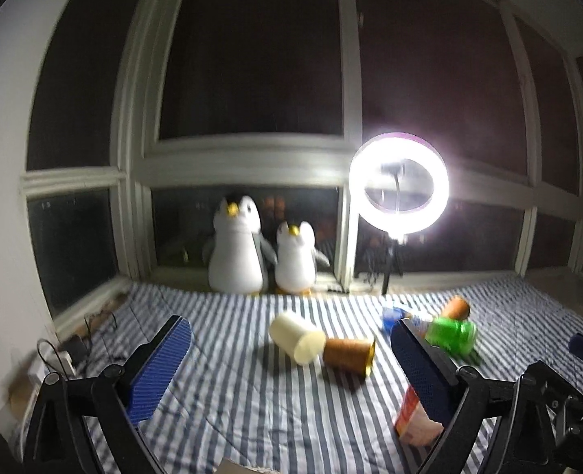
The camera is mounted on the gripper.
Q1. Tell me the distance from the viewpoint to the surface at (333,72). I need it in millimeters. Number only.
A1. 664

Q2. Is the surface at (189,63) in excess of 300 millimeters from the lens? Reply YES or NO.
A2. YES

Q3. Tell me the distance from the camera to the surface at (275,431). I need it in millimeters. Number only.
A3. 279

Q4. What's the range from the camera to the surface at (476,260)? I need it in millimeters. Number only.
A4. 851

